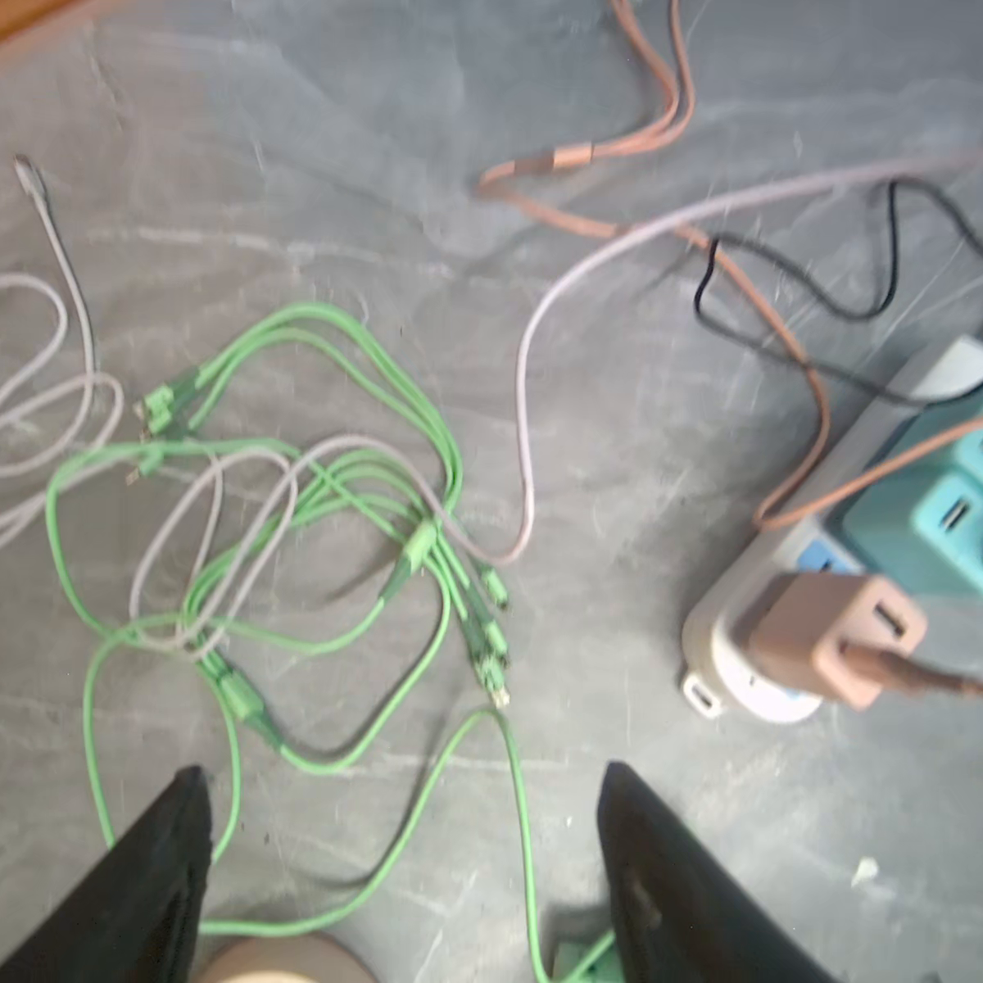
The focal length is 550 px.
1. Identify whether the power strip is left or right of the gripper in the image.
Right
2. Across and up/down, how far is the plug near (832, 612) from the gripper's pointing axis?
Right 14.7 cm and down 3.6 cm
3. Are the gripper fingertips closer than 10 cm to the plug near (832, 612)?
No
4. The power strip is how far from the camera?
23.2 cm
